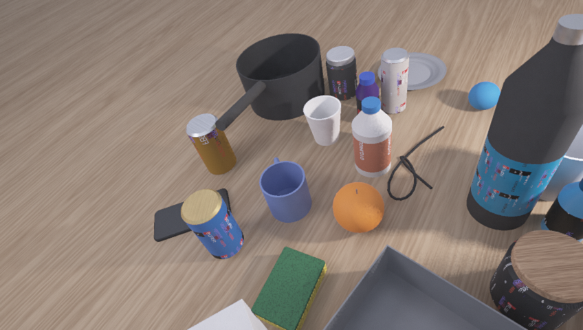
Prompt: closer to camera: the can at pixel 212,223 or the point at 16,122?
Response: the can at pixel 212,223

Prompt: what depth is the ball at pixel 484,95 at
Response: 653 millimetres

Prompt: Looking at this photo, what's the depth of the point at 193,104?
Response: 917 millimetres

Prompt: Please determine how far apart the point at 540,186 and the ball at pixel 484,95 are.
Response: 275 millimetres

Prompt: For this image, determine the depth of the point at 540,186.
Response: 438 millimetres

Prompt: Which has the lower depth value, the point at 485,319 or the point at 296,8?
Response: the point at 485,319

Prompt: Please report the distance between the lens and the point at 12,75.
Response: 1303 millimetres

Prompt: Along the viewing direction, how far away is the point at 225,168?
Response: 703 millimetres

